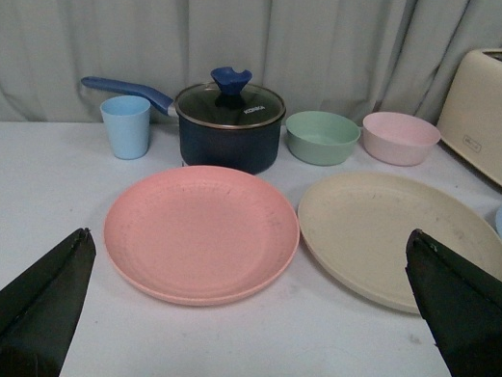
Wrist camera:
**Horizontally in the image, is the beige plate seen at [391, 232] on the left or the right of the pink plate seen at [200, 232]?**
right

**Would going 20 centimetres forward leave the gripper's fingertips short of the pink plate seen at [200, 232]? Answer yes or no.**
yes

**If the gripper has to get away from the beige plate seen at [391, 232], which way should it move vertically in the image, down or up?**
up

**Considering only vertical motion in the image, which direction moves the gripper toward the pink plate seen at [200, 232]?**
down

